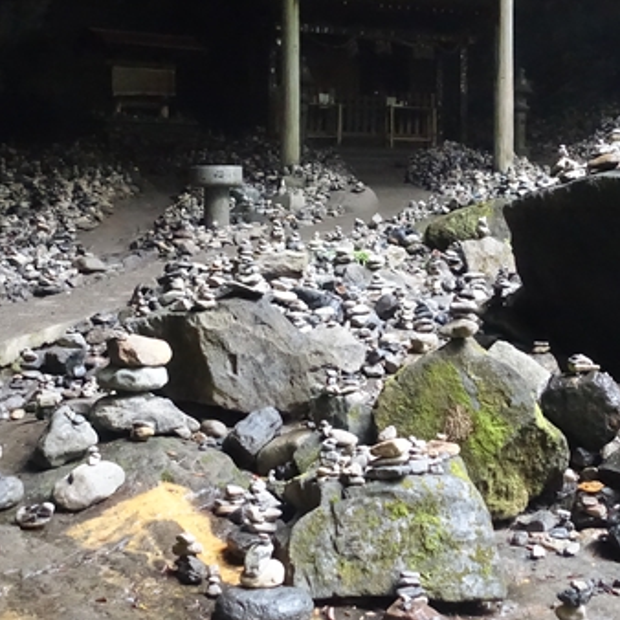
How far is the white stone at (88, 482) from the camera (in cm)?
434.0
